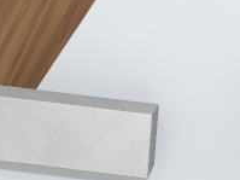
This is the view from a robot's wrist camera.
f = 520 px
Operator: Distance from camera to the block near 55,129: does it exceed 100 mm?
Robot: Yes.
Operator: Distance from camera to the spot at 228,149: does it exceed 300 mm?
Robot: No.
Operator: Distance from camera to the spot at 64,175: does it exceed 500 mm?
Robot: No.
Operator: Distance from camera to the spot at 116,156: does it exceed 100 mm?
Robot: Yes.
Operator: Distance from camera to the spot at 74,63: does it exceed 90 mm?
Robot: Yes.
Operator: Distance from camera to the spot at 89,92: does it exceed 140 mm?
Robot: Yes.
